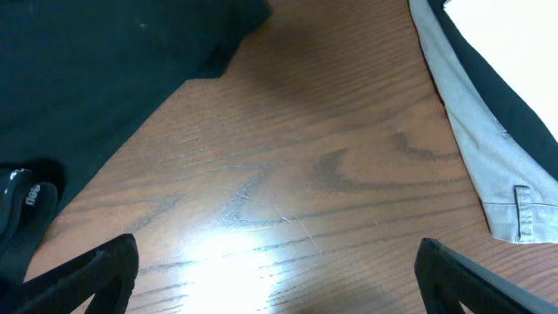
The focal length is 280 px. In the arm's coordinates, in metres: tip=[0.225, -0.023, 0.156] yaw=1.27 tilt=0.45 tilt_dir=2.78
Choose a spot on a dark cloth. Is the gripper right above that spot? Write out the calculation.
Dark cloth: pixel (514, 113)
Going straight down, the gripper lands at: (271, 196)
Error right in the image ~ 0.201 m
Error up in the image ~ 0.075 m
Image right, in the arm's axes = (cos(yaw), sin(yaw)) = (cos(1.27), sin(1.27)) = (0.296, 0.955)
Image up, in the arm's axes = (-sin(yaw), cos(yaw)) = (-0.955, 0.296)
Move = error right * image right + error up * image up = 0.201 * (0.296, 0.955) + 0.075 * (-0.955, 0.296) = (-0.012, 0.214) m
Goal = tip + move = (0.225, -0.023) + (-0.012, 0.214) = (0.213, 0.191) m
Distance to move = sqrt((-0.012)**2 + 0.214**2) = 0.214 m
Lined up (within 0.02 m)? 0.214 >= 0.02, so no
